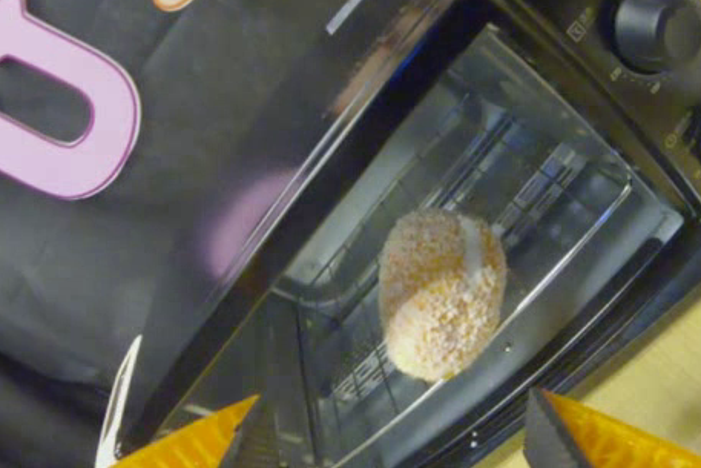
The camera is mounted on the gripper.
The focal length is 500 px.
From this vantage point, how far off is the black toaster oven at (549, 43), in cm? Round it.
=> Roughly 15 cm.
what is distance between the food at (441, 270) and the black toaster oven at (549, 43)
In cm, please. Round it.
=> I get 11 cm.
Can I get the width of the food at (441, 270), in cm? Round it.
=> My estimate is 5 cm.
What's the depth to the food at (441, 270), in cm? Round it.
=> The camera is 20 cm from the food at (441, 270).
